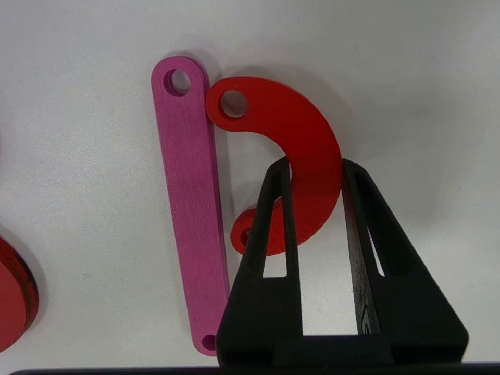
If the pink strip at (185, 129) tows the red C-curve behind it, which way is the pair heading in the image, right or left?
a. right
b. left
Answer: b
In the camera view, does sliding the pink strip toward the red C-curve mean moving it right or left?
a. right
b. left
Answer: a
